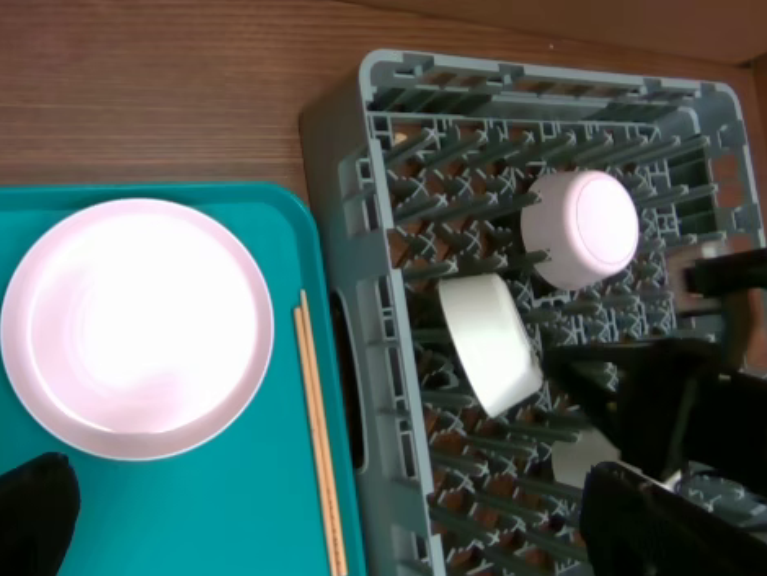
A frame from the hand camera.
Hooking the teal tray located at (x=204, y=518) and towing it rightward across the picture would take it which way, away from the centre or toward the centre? toward the centre
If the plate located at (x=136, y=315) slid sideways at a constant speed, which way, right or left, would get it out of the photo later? right
